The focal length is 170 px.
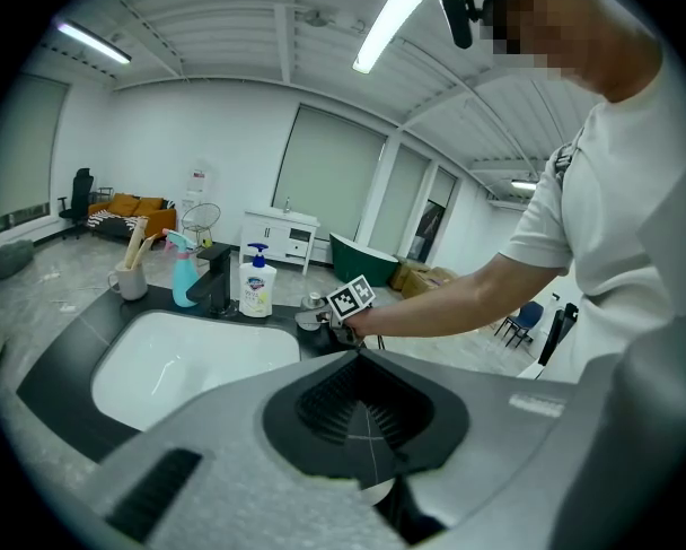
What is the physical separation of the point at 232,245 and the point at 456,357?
3.624 metres

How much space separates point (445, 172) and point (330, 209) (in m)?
2.650

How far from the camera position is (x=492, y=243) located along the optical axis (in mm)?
3433

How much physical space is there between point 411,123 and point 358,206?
1.656m

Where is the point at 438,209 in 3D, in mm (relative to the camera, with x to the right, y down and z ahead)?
(2147, -1480, 3371)

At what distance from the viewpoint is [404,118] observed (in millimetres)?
2069

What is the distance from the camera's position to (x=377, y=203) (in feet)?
9.358

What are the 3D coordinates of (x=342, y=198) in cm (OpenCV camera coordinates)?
(-1.7, -134.8, 282.5)

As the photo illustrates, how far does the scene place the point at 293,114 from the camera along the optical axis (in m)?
1.994

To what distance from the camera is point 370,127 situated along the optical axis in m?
2.277

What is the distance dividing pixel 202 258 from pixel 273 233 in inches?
82.47

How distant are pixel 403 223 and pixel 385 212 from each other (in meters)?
0.472

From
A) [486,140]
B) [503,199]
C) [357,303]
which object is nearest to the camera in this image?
[357,303]

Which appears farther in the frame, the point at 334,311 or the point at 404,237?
the point at 404,237

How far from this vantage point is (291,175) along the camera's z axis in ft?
8.188

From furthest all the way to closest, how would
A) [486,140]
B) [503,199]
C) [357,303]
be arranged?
[503,199], [486,140], [357,303]

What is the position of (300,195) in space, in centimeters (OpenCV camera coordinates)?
(-71.9, -132.2, 266.4)

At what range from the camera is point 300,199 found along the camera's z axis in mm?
2684

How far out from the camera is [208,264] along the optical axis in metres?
1.955

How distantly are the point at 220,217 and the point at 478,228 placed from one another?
5601 millimetres

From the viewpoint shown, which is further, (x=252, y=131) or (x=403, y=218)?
(x=403, y=218)

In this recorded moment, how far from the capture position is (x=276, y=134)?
209.2 cm
